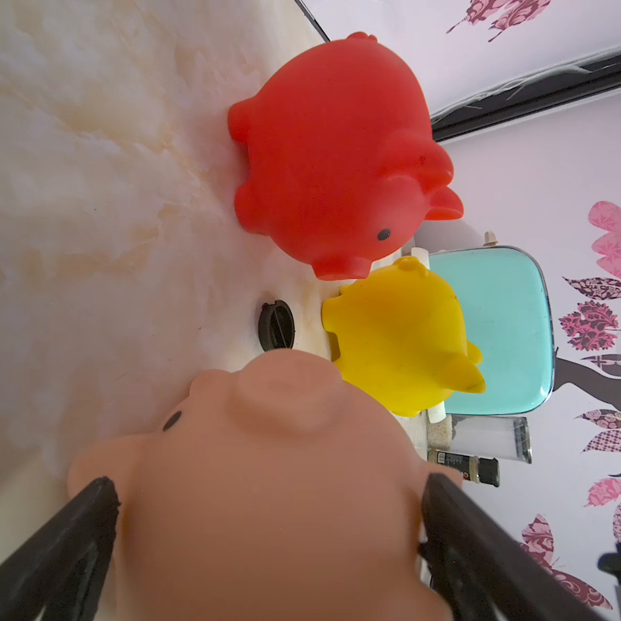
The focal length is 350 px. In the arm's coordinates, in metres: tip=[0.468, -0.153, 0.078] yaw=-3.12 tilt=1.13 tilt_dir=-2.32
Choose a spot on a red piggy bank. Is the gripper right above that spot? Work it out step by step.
Red piggy bank: at (335, 158)
Going straight down, the gripper lands at: (264, 497)
Gap right in the picture ≈ 0.054 m
Gap up in the picture ≈ 0.126 m
Picture right, in the arm's axes = (cos(yaw), sin(yaw)) = (cos(-3.12), sin(-3.12)) = (-1.000, -0.022)
Picture up, in the arm's axes = (-sin(yaw), cos(yaw)) = (0.022, -1.000)
Move = gap right × picture right + gap up × picture up = 0.054 × (-1.000, -0.022) + 0.126 × (0.022, -1.000) = (-0.051, -0.127) m
Target = tip + move = (0.468, -0.153) + (-0.051, -0.127) = (0.417, -0.280) m
Length of the move = √((-0.051)² + (-0.127)²) = 0.137 m
Lined up (within 0.02 m)? 0.137 ≥ 0.02, so no
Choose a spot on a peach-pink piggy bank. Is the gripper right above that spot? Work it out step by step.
Peach-pink piggy bank: at (263, 486)
Going straight down, the gripper lands at: (264, 497)
Gap right in the picture ≈ -0.009 m
Gap up in the picture ≈ 0.005 m
Picture right, in the arm's axes = (cos(yaw), sin(yaw)) = (cos(-3.12), sin(-3.12)) = (-1.000, -0.022)
Picture up, in the arm's axes = (-sin(yaw), cos(yaw)) = (0.022, -1.000)
Move = gap right × picture right + gap up × picture up = -0.009 × (-1.000, -0.022) + 0.005 × (0.022, -1.000) = (0.009, -0.005) m
Target = tip + move = (0.468, -0.153) + (0.009, -0.005) = (0.477, -0.158) m
Length of the move = √(0.009² + (-0.005)²) = 0.010 m
Lined up (within 0.02 m)? 0.010 < 0.02, so yes
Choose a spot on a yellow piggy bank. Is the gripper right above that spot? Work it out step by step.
Yellow piggy bank: at (399, 336)
Going straight down, the gripper lands at: (264, 497)
Gap right in the picture ≈ 0.185 m
Gap up in the picture ≈ 0.063 m
Picture right, in the arm's axes = (cos(yaw), sin(yaw)) = (cos(-3.12), sin(-3.12)) = (-1.000, -0.022)
Picture up, in the arm's axes = (-sin(yaw), cos(yaw)) = (0.022, -1.000)
Move = gap right × picture right + gap up × picture up = 0.185 × (-1.000, -0.022) + 0.063 × (0.022, -1.000) = (-0.184, -0.067) m
Target = tip + move = (0.468, -0.153) + (-0.184, -0.067) = (0.284, -0.220) m
Length of the move = √((-0.184)² + (-0.067)²) = 0.196 m
Lined up (within 0.02 m)? 0.196 ≥ 0.02, so no
